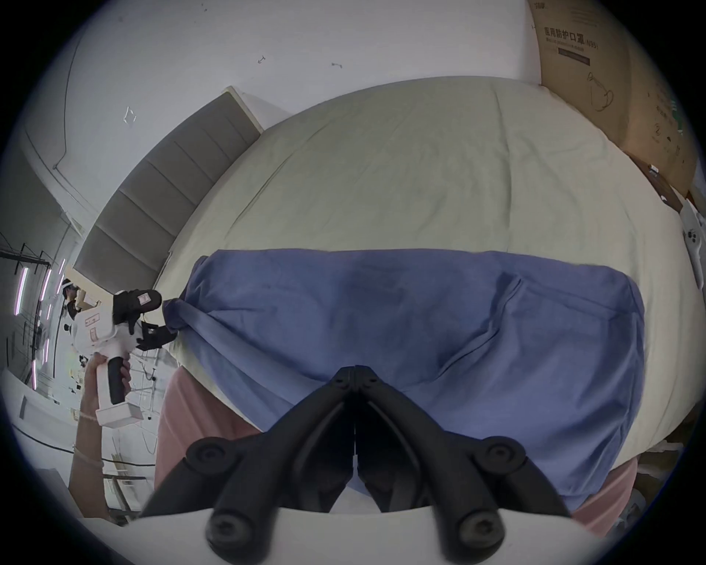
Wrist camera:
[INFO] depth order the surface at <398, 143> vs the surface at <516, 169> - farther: the surface at <398, 143>
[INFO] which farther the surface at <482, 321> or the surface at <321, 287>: the surface at <321, 287>
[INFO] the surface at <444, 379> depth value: 13 cm
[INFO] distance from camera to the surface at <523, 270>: 14 cm
